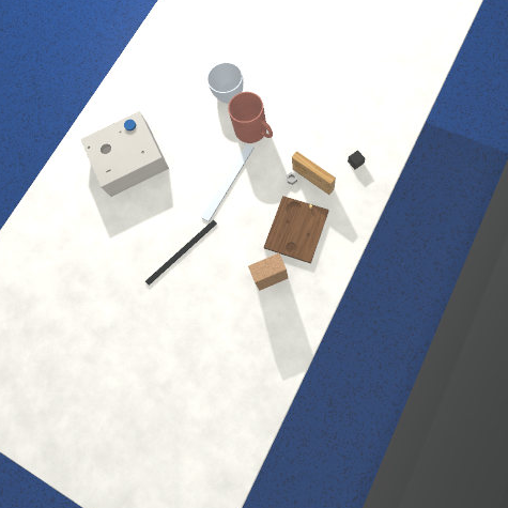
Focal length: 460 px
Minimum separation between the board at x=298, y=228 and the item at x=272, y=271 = 2 cm
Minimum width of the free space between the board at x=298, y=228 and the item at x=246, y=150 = 13 cm
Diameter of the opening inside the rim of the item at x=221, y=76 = 9 cm
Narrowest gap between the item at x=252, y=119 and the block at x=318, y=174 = 8 cm
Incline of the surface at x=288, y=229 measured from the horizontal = 1 degree
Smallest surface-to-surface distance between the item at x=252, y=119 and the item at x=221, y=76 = 4 cm
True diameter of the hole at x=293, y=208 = 4 cm
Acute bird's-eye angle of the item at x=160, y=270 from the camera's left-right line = 43 degrees
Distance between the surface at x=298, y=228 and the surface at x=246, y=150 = 26 cm
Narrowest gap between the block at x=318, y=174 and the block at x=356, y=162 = 7 cm
